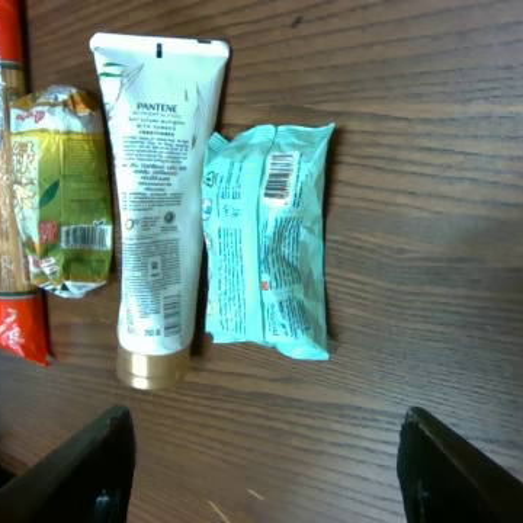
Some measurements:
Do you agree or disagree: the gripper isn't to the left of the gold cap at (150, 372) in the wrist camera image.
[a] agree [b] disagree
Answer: a
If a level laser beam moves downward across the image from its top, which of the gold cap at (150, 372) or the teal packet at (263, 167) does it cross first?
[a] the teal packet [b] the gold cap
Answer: a
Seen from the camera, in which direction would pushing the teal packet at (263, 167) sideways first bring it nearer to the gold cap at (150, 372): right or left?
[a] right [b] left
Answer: b
